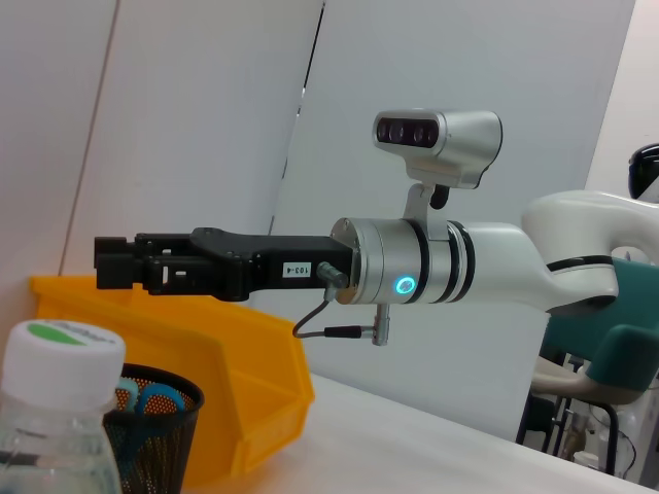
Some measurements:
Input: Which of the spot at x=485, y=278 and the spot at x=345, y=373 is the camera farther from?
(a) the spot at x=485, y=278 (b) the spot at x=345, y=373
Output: (b) the spot at x=345, y=373
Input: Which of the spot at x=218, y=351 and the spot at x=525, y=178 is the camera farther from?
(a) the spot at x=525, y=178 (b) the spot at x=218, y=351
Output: (a) the spot at x=525, y=178
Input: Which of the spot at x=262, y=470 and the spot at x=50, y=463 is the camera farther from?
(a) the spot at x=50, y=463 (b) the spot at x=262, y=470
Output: (b) the spot at x=262, y=470
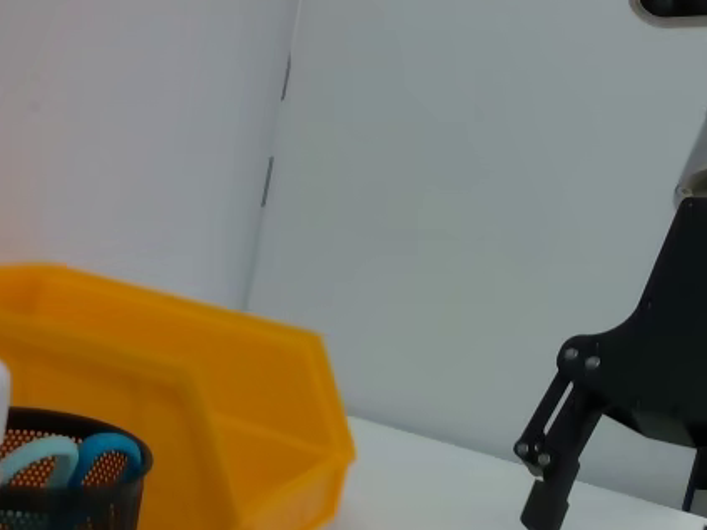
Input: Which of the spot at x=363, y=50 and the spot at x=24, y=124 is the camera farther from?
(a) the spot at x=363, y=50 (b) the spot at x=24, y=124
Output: (a) the spot at x=363, y=50
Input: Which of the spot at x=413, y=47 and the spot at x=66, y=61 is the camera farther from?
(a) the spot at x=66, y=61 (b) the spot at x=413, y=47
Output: (b) the spot at x=413, y=47
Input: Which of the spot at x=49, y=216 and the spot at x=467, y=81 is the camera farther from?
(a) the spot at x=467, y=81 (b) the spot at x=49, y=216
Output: (a) the spot at x=467, y=81
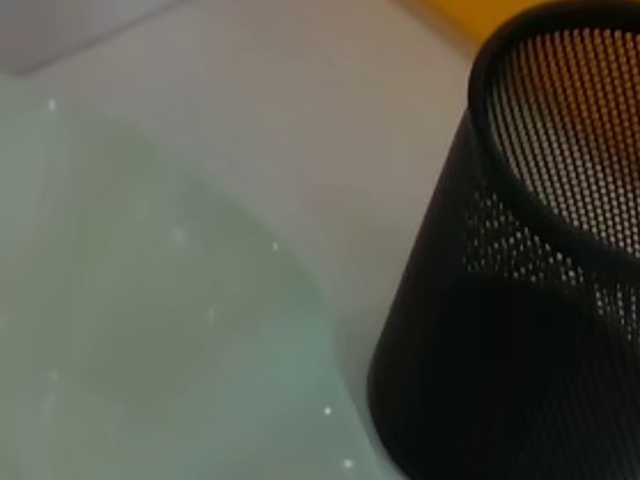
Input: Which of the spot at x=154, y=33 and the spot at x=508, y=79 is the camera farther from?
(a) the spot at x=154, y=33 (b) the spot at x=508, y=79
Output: (a) the spot at x=154, y=33
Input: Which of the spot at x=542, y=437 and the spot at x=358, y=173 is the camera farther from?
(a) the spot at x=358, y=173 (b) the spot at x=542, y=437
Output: (a) the spot at x=358, y=173
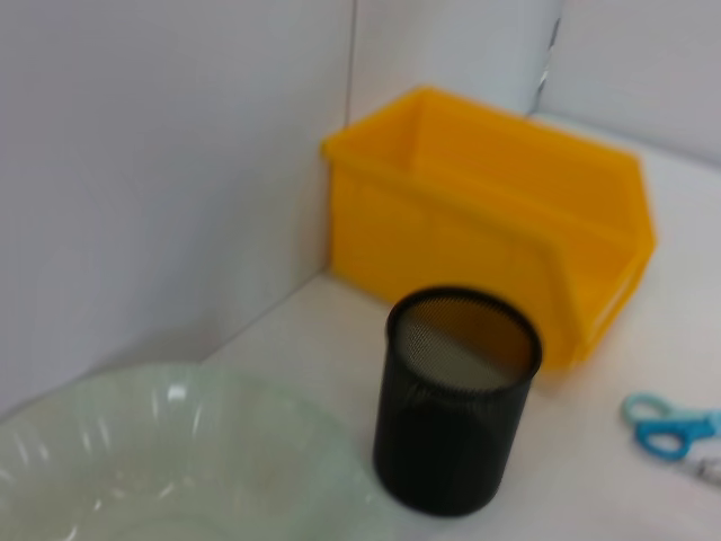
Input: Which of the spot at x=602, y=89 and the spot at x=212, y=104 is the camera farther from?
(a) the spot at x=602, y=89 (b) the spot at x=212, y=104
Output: (a) the spot at x=602, y=89
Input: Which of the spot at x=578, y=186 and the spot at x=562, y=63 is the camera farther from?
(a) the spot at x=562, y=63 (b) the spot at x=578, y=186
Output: (a) the spot at x=562, y=63
